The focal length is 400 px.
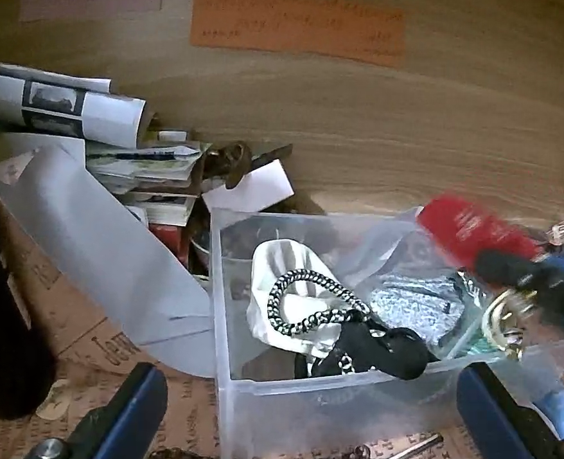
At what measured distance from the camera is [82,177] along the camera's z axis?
23.8cm

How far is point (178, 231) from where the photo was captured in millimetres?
303

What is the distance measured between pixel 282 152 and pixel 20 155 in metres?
0.232

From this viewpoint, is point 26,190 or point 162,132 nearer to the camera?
point 26,190

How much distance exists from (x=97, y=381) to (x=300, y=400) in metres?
0.151

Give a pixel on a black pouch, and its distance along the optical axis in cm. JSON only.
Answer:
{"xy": [377, 353], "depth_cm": 17.0}

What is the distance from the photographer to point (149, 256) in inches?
10.95

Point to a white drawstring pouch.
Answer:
[281,269]

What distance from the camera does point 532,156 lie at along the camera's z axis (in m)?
0.433

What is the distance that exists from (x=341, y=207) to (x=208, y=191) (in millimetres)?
168

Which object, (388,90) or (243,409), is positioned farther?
(388,90)

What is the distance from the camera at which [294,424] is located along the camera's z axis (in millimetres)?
179

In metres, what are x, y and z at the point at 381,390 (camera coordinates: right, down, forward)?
(0.048, 0.078, 0.175)

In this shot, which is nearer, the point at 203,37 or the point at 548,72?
the point at 203,37

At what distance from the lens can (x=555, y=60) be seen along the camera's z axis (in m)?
0.370

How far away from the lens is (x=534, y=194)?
18.16 inches

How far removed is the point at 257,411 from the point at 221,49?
30.8 cm

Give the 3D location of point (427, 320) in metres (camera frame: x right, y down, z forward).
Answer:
(0.090, 0.056, 0.228)

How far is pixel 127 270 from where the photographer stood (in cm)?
26.2

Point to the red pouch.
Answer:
(473,231)
